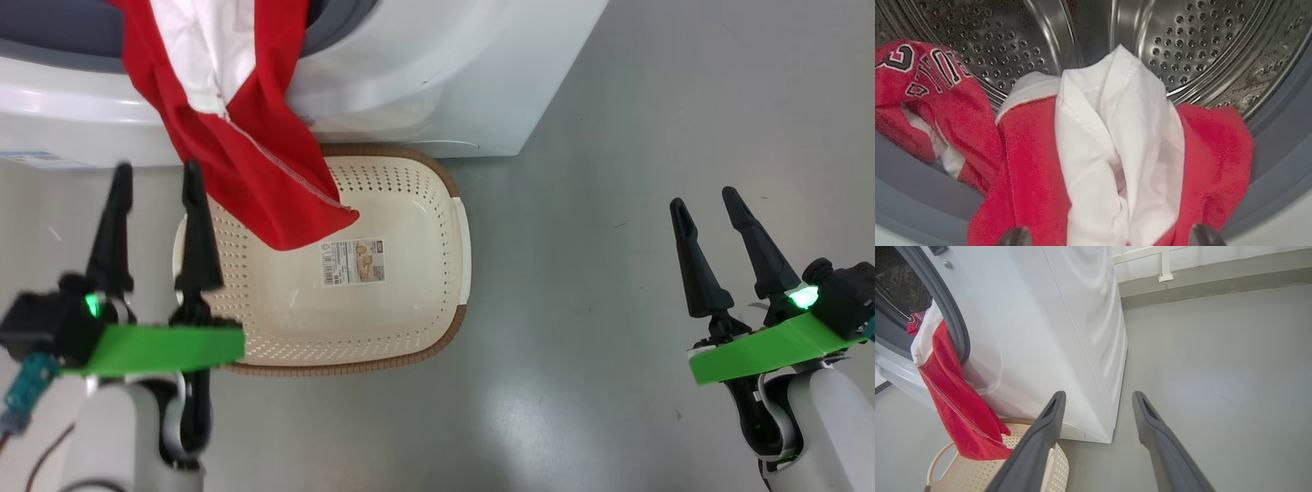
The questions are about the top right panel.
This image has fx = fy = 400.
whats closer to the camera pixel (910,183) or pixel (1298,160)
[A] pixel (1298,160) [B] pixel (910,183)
A
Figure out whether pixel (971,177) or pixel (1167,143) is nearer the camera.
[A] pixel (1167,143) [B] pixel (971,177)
A
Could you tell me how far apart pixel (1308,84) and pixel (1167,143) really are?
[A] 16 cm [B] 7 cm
B
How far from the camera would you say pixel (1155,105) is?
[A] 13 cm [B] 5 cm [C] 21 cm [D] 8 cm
C
